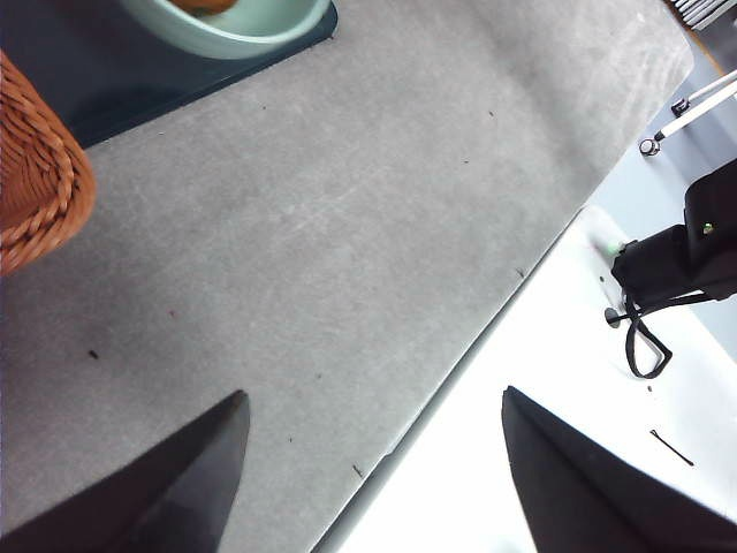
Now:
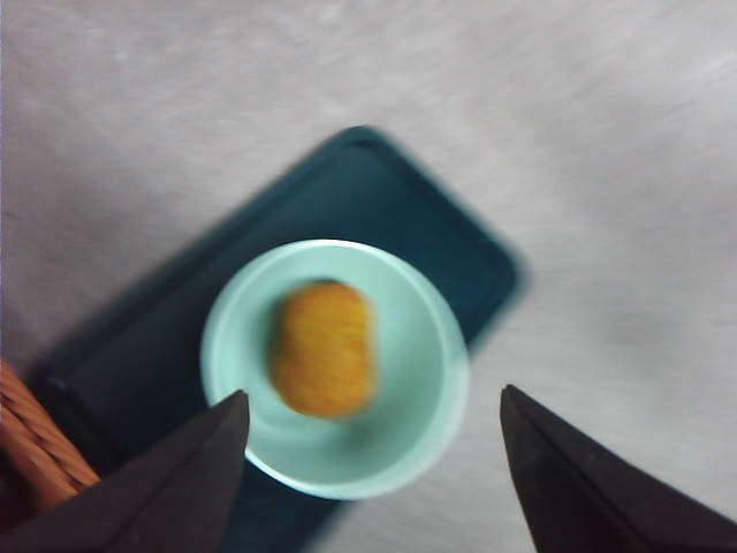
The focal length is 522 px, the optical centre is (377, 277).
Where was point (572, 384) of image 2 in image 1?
[368, 109]
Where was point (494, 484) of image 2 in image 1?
[293, 150]
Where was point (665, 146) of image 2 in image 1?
out of view
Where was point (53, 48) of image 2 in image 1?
out of view
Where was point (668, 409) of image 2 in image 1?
[439, 147]
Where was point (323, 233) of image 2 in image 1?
out of view
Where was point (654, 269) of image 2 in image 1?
[445, 60]
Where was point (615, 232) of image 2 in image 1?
[419, 26]
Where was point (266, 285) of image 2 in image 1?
out of view
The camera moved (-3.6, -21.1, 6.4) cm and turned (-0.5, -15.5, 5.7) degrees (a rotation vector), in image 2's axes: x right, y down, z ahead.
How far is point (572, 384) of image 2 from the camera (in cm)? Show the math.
Same point in image 1: (368, 109)
Lens distortion: small
Without the rotation = (368, 109) rotated by (0.5, 15.5, -5.7) degrees = (494, 94)
Parallax in y = 94 - 384 = -290 px
Pixels from centre = 94 - 277 = -183 px
Depth = (focal length × move down - pixels from centre × move ahead) / parallax = (522 × (-21.1) - (-183) × 6.4) / (-290) = (-11014.2 - (-1171.2)) / (-290) = -9843 / (-290) = 33.9 cm
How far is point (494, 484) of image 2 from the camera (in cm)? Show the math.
Same point in image 1: (293, 150)
Lens distortion: small
Without the rotation = (293, 150) rotated by (0.5, 15.5, -5.7) degrees = (423, 148)
Parallax in y = 148 - 484 = -336 px
Pixels from centre = 148 - 277 = -129 px
Depth = (focal length × move down - pixels from centre × move ahead) / parallax = (522 × (-21.1) - (-129) × 6.4) / (-336) = (-11014.2 - (-825.6)) / (-336) = -10188.6 / (-336) = 30.3 cm
